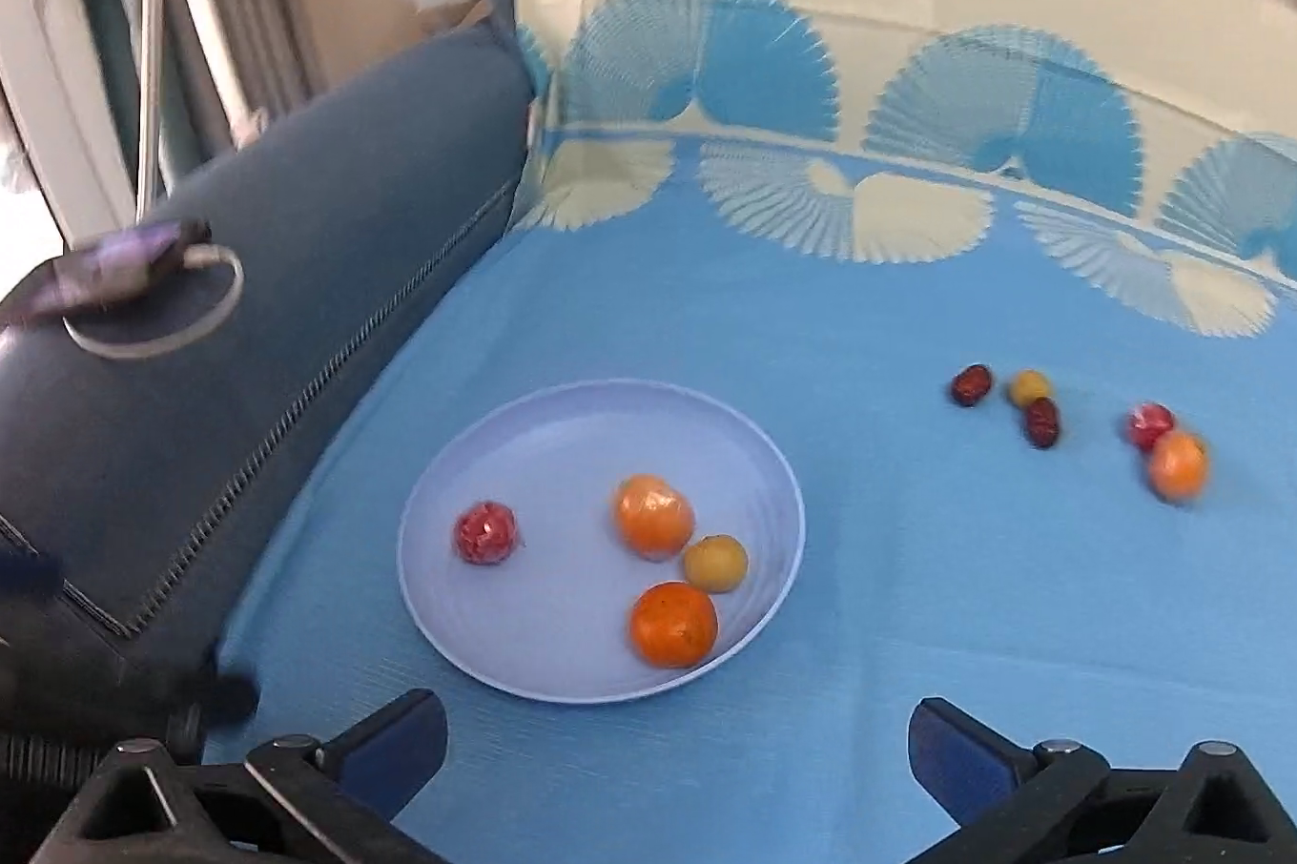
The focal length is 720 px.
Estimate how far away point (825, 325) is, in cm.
47.5
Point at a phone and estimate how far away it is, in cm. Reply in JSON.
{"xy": [104, 274], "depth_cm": 27.8}
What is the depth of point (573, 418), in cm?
40.4
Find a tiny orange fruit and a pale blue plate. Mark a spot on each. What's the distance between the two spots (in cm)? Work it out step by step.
Tiny orange fruit: pixel (671, 618), depth: about 30.0 cm
Pale blue plate: pixel (539, 623), depth: about 33.0 cm
Difference across the image: about 6.3 cm
Depth difference = 33.0 - 30.0 = 3.0 cm
Straight-line distance = sqrt(difference across the image^2 + depth difference^2) = sqrt(6.3^2 + 3.0^2) = 7.0 cm
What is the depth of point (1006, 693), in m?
0.30
